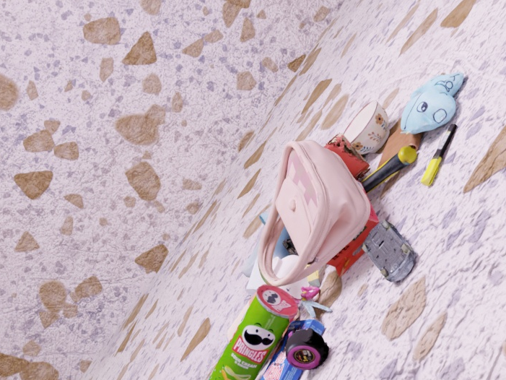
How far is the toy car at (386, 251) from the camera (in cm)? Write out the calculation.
Opposite edges: (370, 232), (408, 275)
Actual span ≈ 8.0 cm
Apparent span = √((408 - 370)² + (275 - 232)²) = 57 px
Focal length ≈ 660 px
Depth = focal length × actual span / apparent span = 660 × 8.0 / 57 = 92.6 cm
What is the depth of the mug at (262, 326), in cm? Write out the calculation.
Opposite edges: (286, 291), (248, 361)
Actual span ≈ 13.5 cm
Apparent span = √((286 - 248)² + (361 - 291)²) = 80 px
Depth = focal length × actual span / apparent span = 660 × 13.5 / 80 = 111.4 cm
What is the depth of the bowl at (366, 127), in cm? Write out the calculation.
Opposite edges: (351, 145), (386, 113)
Actual span ≈ 9.3 cm
Apparent span = √((386 - 351)² + (145 - 113)²) = 47 px
Depth = focal length × actual span / apparent span = 660 × 9.3 / 47 = 130.6 cm
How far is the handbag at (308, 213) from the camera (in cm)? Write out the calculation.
Opposite edges: (300, 141), (300, 281)
Actual span ≈ 22.5 cm
Apparent span = 281 - 141 = 140 px
Depth = focal length × actual span / apparent span = 660 × 22.5 / 140 = 106.1 cm
